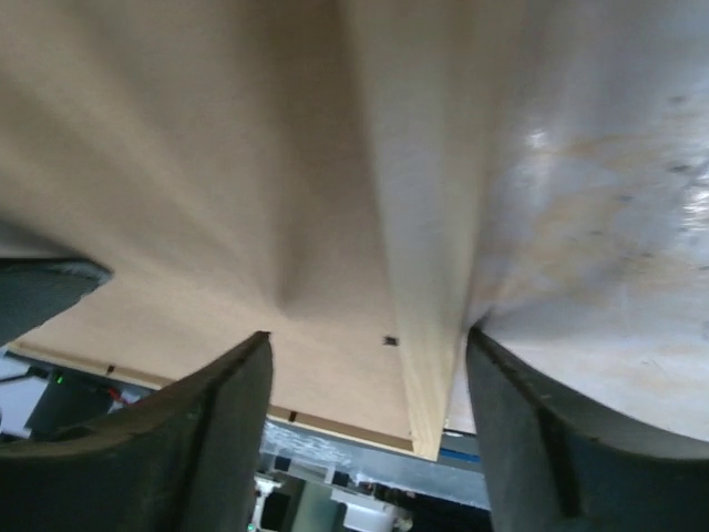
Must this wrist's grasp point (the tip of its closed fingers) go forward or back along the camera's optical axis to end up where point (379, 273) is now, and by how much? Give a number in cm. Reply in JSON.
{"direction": "back", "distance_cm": 3.2}

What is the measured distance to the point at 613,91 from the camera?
0.192 feet

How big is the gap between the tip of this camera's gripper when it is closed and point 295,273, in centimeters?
3.4

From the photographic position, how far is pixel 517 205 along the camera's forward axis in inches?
3.17

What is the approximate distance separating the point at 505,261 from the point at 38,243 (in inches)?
6.13

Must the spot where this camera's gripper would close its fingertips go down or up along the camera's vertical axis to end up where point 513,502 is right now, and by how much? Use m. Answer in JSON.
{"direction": "down", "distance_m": 0.028}

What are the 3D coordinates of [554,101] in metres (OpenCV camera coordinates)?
(0.026, -0.022, 0.061)

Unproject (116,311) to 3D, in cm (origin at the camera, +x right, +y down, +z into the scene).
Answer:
(-10.9, 2.1, 22.7)

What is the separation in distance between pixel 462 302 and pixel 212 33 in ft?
0.269

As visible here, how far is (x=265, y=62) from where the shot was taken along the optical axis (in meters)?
0.068

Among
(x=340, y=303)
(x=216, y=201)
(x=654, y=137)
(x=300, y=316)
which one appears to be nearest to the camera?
(x=654, y=137)

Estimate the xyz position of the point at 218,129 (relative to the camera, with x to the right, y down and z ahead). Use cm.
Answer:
(-2.3, -2.4, 8.4)

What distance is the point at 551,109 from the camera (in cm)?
6.2

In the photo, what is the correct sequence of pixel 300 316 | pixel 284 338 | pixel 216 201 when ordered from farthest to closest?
pixel 284 338 → pixel 300 316 → pixel 216 201

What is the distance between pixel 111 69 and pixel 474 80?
57 mm

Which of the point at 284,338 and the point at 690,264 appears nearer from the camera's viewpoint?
the point at 690,264

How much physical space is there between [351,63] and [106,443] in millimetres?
60

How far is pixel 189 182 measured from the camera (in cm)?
10.2

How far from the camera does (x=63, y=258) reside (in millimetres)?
158

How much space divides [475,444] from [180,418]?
267 millimetres

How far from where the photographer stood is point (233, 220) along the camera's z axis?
0.112 m

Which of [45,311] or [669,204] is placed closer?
[669,204]

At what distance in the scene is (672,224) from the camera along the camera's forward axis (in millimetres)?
76

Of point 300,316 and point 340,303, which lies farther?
point 300,316

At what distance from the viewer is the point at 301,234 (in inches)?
4.32

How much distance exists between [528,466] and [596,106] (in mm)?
64

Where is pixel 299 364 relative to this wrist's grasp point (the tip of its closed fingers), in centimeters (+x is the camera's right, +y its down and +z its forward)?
(-2.9, 2.2, 6.8)
